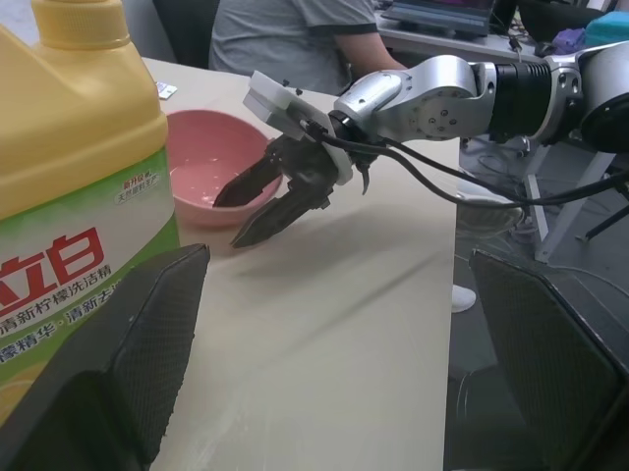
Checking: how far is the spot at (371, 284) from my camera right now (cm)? 36.3 centimetres
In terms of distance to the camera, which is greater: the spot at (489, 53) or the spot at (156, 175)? the spot at (489, 53)
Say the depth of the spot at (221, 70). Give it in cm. 91.1 centimetres
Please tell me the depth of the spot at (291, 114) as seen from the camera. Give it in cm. 29.3 centimetres
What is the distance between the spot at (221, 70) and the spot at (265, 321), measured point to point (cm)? 77.4 centimetres
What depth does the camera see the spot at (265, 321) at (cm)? 31.8 centimetres
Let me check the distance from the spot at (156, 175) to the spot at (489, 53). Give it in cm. 119.1 centimetres
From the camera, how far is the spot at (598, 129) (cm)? 29.6 centimetres
